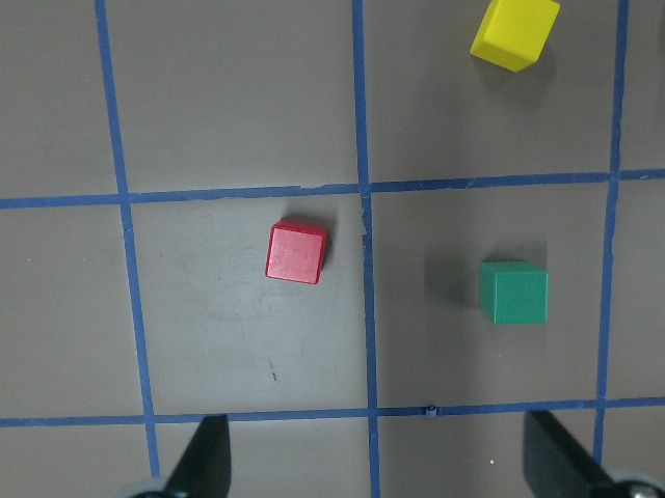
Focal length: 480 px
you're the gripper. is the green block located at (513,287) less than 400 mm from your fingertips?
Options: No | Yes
Yes

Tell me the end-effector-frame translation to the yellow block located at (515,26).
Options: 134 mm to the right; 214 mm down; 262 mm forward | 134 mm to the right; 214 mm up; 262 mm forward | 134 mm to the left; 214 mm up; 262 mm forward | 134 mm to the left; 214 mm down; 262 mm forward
134 mm to the right; 214 mm up; 262 mm forward

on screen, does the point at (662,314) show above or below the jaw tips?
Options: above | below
above

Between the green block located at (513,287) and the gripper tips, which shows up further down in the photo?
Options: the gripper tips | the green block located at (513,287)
the gripper tips

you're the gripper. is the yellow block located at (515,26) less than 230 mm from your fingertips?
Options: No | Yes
No

